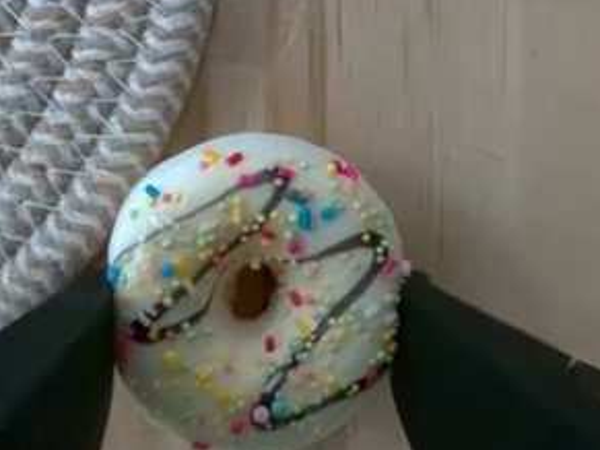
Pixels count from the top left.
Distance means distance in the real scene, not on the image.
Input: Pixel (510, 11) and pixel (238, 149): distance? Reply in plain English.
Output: My estimate is 2.3 inches.
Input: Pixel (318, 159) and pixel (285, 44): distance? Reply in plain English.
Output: My estimate is 1.1 inches.
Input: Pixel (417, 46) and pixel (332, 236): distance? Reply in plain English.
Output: My estimate is 1.6 inches.
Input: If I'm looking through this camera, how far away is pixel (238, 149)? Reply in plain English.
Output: I'd say 3.9 inches.
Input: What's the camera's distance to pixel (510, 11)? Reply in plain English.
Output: The camera is 4.8 inches from pixel (510, 11).
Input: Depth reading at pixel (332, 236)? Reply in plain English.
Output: 3.9 inches from the camera.
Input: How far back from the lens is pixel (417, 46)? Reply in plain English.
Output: Pixel (417, 46) sits about 4.7 inches away.
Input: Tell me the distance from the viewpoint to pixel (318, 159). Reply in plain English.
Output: I'd estimate 3.9 inches.
